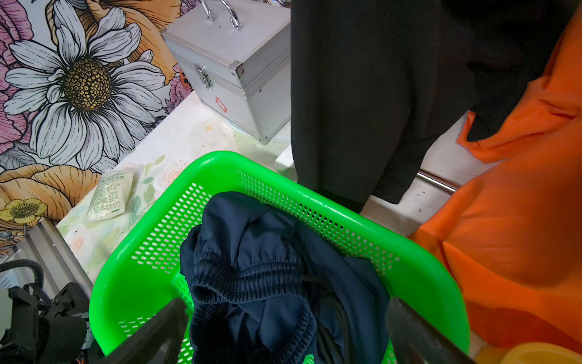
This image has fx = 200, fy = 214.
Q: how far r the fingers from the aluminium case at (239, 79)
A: 31.0cm
